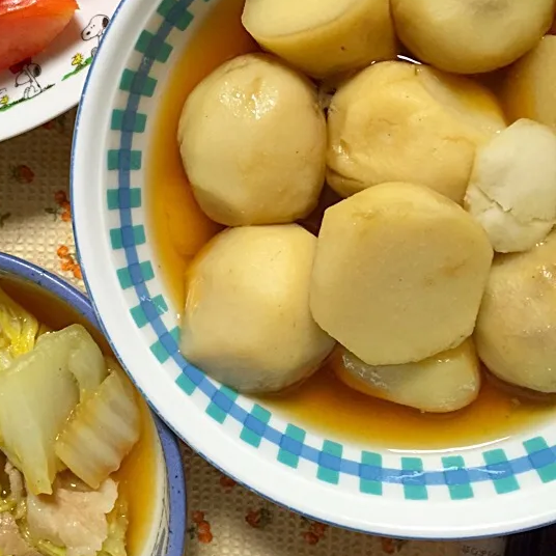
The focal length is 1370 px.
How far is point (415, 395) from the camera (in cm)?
38.7
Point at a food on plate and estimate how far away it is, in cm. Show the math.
Position in the image: (399, 274)
Opposite edges: (350, 351), (445, 197)
Apparent span = √((445 − 350)² + (351 − 197)²) = 181 px
Actual span ≈ 4.8 cm
Distance from the camera = focal length × actual span / apparent span = 1370 × 4.8 / 181 = 36.3 cm
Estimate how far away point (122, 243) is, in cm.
38.7
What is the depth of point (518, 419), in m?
0.390
